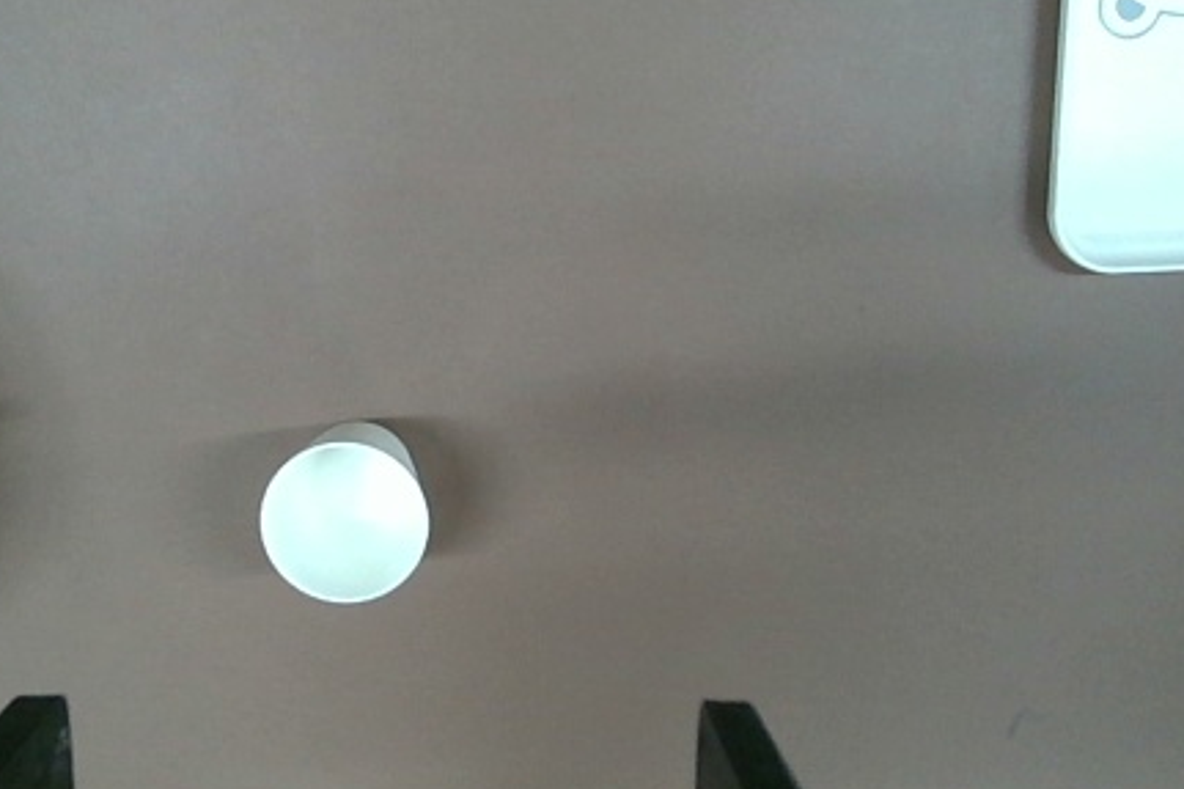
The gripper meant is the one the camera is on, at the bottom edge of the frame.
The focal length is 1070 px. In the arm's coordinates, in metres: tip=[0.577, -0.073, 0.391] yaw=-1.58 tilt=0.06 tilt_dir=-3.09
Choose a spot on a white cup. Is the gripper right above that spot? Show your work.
White cup: at (342, 509)
Spot straight below the gripper: (429, 366)
Error right in the image: about -0.041 m
Error up in the image: about -0.054 m
Image right, in the arm's axes = (cos(yaw), sin(yaw)) = (cos(-1.58), sin(-1.58)) = (-0.009, -1.000)
Image up, in the arm's axes = (-sin(yaw), cos(yaw)) = (1.000, -0.009)
Move = error right * image right + error up * image up = -0.041 * (-0.009, -1.000) + (-0.054) * (1.000, -0.009) = (-0.054, 0.041) m
Target = tip + move = (0.577, -0.073) + (-0.054, 0.041) = (0.523, -0.032) m
Length of the move = sqrt((-0.054)^2 + 0.041^2) = 0.068 m
Lined up (within 0.02 m)? 0.068 >= 0.02, so no
